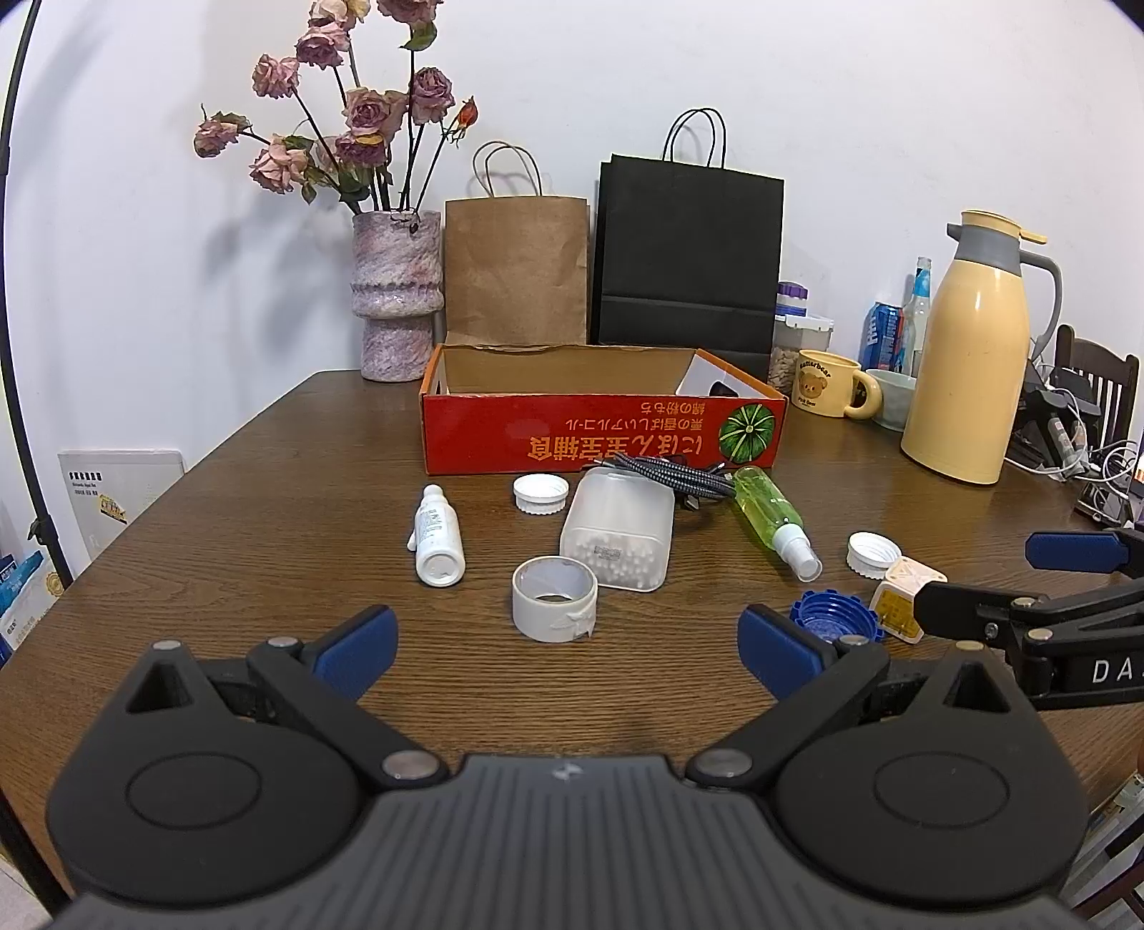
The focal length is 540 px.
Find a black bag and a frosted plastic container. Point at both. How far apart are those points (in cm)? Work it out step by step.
Black bag: at (687, 258), depth: about 66.8 cm
Frosted plastic container: at (620, 530), depth: about 30.0 cm
Offset in the image plane: about 35.1 cm
Depth offset = 66.8 - 30.0 = 36.8 cm
Distance = sqrt(offset in the image plane^2 + depth offset^2) = sqrt(35.1^2 + 36.8^2) = 50.9 cm
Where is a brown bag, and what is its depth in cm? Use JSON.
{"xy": [515, 269], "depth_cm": 70.5}
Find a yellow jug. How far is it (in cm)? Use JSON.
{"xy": [977, 358], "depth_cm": 44.5}
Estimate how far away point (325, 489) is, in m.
0.407
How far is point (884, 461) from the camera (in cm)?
53.8
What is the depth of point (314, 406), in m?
0.606
